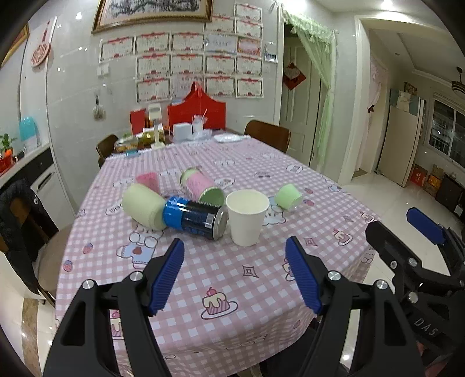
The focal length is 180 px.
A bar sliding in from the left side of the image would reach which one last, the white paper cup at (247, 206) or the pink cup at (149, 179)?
the white paper cup
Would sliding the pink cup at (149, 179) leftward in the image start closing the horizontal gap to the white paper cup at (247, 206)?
no
